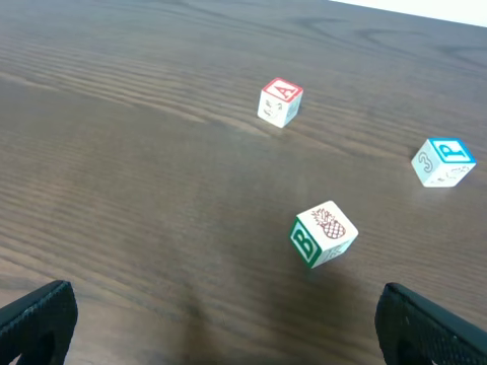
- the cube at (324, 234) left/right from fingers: 2.5 inches to the right
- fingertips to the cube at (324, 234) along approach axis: 4.1 inches
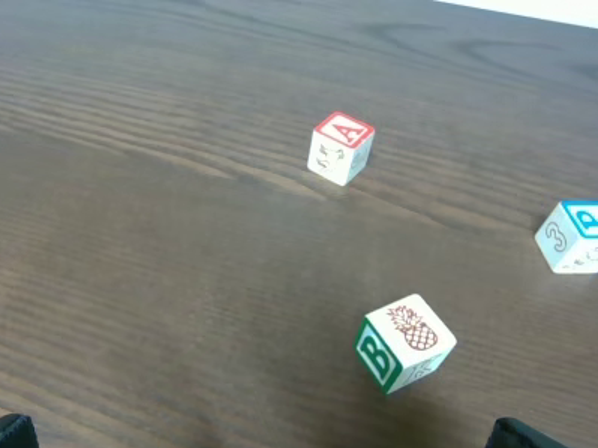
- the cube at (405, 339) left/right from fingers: 2.6 inches to the right
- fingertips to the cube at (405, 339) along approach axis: 4.2 inches
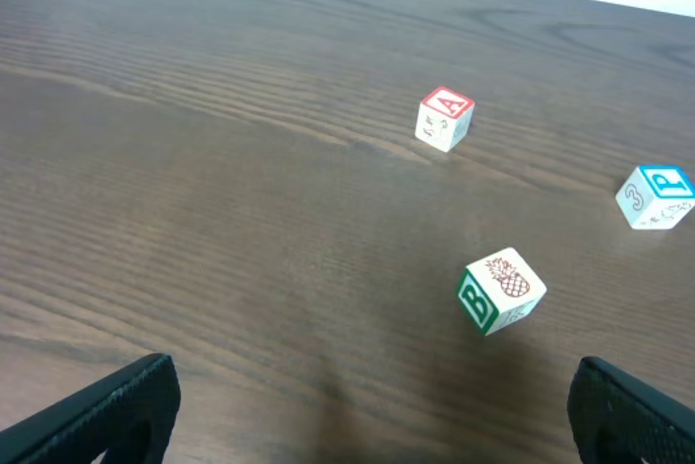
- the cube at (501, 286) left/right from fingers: 2.6 inches to the right
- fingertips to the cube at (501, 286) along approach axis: 4.2 inches
